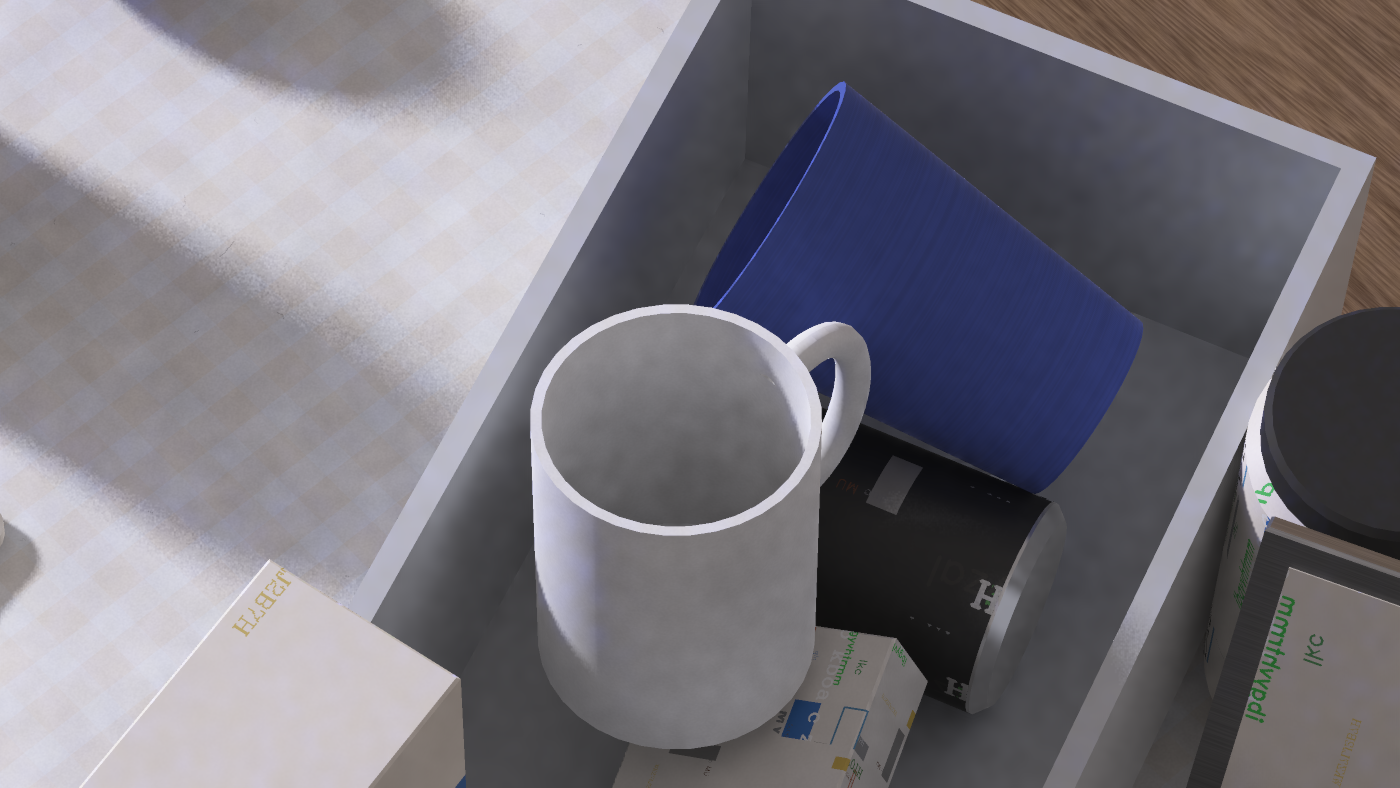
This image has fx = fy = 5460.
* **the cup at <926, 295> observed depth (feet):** 5.0
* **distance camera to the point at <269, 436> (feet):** 5.4
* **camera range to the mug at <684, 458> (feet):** 5.0
